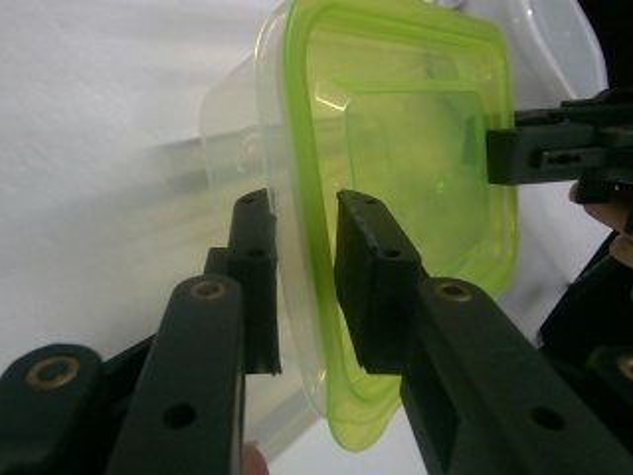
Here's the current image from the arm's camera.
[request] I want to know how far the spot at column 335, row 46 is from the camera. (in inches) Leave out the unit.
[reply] 5.2
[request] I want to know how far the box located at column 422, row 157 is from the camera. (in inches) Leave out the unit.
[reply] 7.1
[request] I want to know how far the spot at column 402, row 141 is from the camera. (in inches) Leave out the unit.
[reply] 6.7
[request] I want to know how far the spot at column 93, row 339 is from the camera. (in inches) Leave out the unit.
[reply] 4.5
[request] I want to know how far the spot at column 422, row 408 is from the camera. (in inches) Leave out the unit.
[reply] 3.0
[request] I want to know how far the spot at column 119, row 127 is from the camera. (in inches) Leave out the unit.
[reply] 5.2
